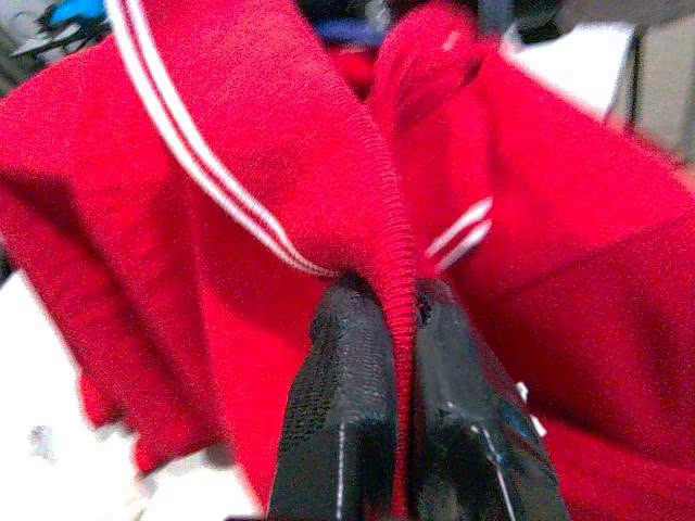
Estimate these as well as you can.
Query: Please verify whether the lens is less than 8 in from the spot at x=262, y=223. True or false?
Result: True.
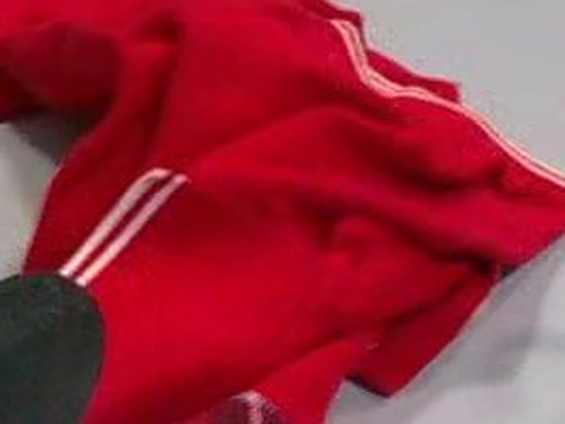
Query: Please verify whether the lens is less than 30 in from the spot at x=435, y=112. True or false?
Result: True.
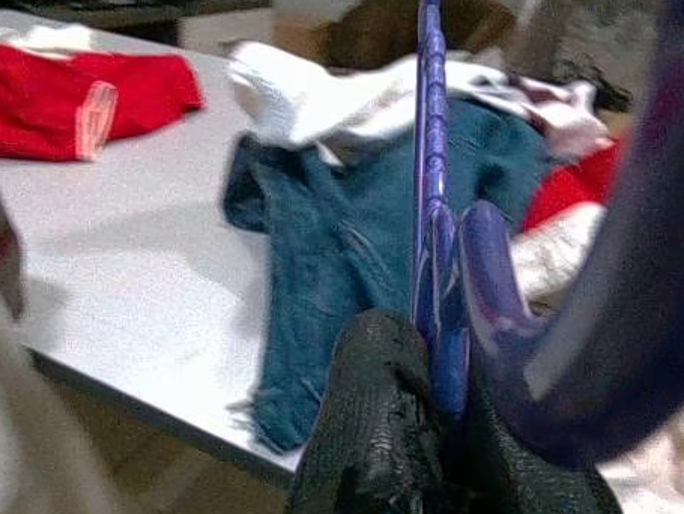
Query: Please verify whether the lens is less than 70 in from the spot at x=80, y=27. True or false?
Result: True.
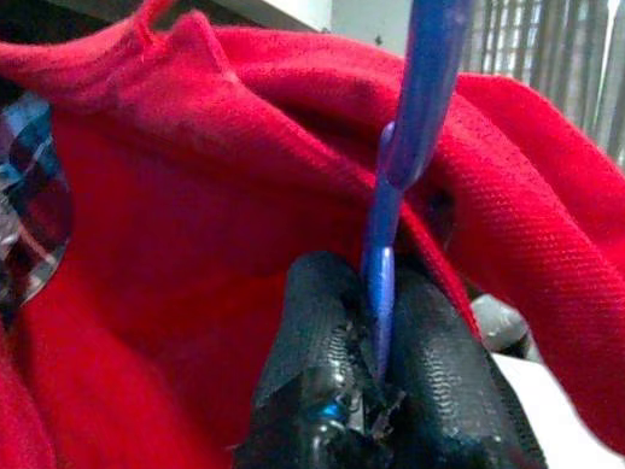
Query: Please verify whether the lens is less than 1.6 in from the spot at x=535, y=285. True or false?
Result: False.
